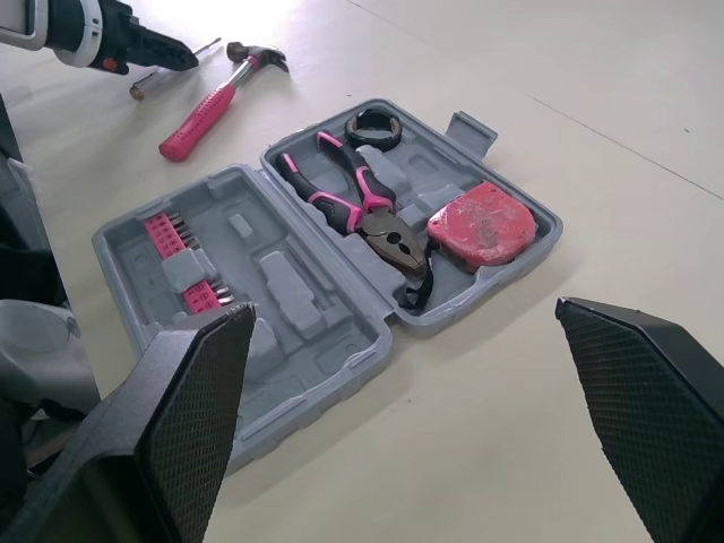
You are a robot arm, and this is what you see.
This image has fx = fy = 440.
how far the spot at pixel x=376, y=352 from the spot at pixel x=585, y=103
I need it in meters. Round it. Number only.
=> 0.31
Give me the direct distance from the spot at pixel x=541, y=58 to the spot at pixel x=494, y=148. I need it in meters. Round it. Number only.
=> 0.16
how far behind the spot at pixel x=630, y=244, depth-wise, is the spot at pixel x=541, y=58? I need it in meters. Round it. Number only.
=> 0.16
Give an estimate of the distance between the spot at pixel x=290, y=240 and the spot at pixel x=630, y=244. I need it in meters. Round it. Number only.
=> 0.22
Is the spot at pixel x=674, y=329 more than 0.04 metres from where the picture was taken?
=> yes
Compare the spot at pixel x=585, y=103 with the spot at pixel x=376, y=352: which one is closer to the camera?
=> spot at pixel x=376, y=352
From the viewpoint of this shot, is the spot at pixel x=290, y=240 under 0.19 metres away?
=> no
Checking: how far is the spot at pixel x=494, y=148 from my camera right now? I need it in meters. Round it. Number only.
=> 0.35
